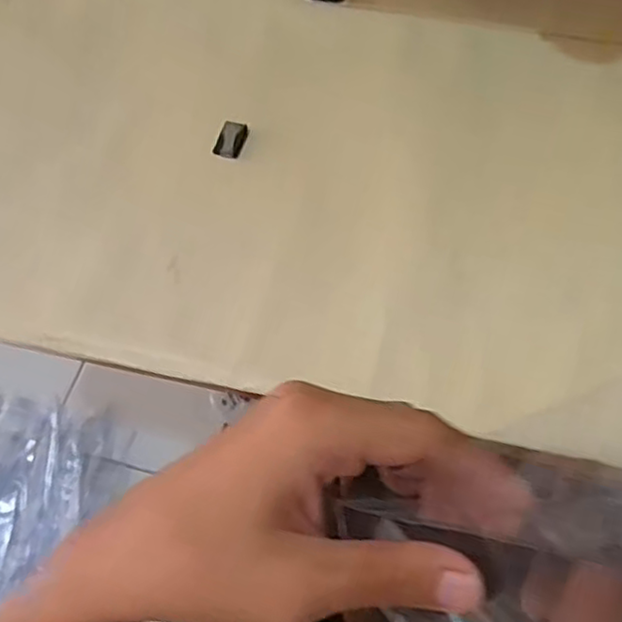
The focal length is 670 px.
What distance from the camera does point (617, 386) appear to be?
11.11 inches

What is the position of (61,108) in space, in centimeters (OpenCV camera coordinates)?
(-14.0, -11.4, 39.2)

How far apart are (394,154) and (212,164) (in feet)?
0.319

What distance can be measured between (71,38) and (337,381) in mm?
279

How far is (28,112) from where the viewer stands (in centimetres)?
39.1

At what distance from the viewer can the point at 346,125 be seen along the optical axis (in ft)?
1.222

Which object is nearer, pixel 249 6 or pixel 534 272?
pixel 534 272

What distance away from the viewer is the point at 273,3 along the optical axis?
1.410ft

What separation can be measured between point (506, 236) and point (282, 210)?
11.3cm

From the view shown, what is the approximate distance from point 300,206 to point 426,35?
142mm

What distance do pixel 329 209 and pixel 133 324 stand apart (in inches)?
4.42

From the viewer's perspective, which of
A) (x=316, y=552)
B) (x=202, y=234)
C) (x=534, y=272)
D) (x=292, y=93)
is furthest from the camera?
(x=292, y=93)

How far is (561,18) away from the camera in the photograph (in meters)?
0.415

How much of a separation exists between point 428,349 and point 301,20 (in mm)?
238

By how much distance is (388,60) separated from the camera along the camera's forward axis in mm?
391

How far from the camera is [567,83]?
372mm

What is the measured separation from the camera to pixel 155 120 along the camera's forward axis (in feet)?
1.269

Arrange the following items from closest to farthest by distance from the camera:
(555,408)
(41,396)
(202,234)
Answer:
(555,408) < (202,234) < (41,396)

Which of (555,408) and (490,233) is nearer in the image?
(555,408)

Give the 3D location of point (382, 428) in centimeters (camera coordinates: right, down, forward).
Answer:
(2.2, 3.6, 20.1)

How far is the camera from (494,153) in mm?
345

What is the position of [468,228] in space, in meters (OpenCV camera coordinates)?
(0.077, -0.040, 0.326)

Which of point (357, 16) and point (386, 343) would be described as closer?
point (386, 343)
